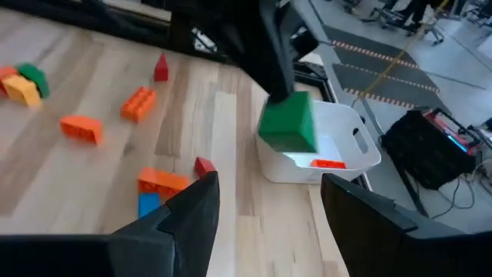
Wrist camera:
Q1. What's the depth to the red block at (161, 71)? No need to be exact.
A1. 49 centimeters

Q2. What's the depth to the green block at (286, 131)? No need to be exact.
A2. 15 centimeters

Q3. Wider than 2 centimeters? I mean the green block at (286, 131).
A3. Yes

